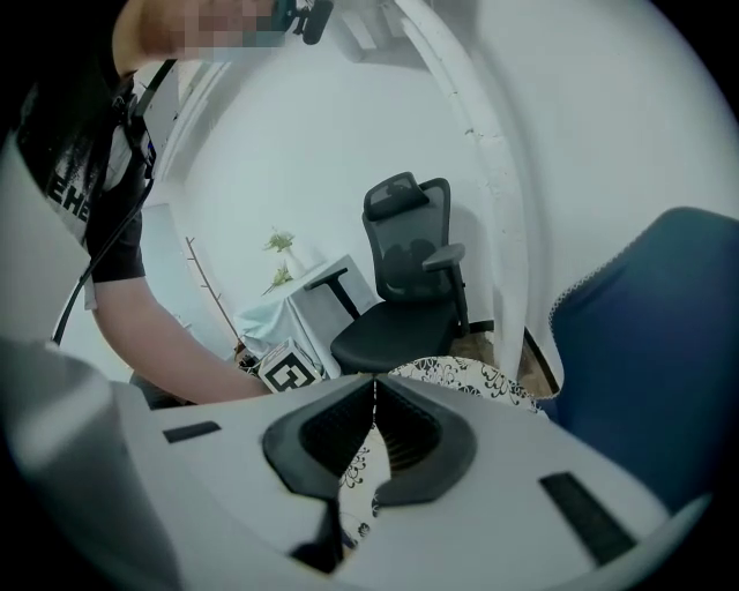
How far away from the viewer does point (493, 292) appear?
728 mm

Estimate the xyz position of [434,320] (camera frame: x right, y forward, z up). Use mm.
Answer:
(261, 691, -118)

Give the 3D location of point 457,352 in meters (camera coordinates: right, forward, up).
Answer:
(0.558, 1.026, -0.394)

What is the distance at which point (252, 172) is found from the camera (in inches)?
45.67

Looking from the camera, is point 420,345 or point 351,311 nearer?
point 420,345

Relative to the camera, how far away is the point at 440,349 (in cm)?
53.7

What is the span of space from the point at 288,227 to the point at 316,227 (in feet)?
0.944

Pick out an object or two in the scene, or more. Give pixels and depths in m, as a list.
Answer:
- cushion (290, 367): 0.214 m

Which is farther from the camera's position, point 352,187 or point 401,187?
point 352,187

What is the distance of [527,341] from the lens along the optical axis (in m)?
0.836

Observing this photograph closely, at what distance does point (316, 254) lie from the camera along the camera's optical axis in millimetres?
1285

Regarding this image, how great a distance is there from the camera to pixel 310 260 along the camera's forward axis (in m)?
1.328

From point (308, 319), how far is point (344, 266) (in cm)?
48.9

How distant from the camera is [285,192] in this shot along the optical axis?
1.147m

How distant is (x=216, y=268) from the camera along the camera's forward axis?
76.12 inches

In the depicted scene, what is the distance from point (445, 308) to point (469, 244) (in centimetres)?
46.5

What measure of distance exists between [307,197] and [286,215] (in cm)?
24.9

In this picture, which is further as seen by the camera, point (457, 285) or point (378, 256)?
point (378, 256)
